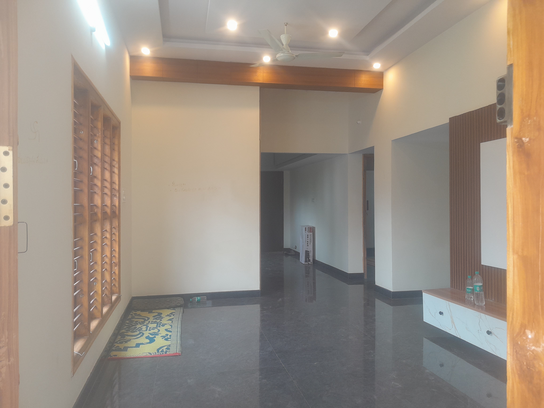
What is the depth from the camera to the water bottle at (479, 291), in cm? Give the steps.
Opposite edges: (476, 271), (480, 306)
True size parallel to the image plane ≈ 29.8 cm
Size in pixels = √((480 - 476)² + (306 - 271)²) = 35 px
Focal length ≈ 420 px
Distance from the camera = focal length · true size / size in pixels = 420 · 29.8 / 35 = 357.6 cm
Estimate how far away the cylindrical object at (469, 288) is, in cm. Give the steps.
Opposite edges: (470, 275), (469, 300)
True size parallel to the image plane ≈ 21.9 cm
Size in pixels = √((470 - 469)² + (300 - 275)²) = 25 px
Distance from the camera = focal length · true size / size in pixels = 420 · 21.9 / 25 = 367.9 cm
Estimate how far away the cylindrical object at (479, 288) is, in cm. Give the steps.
Opposite edges: (478, 271), (479, 306)
True size parallel to the image plane ≈ 29.4 cm
Size in pixels = √((479 - 478)² + (306 - 271)²) = 35 px
Distance from the camera = focal length · true size / size in pixels = 420 · 29.4 / 35 = 352.8 cm
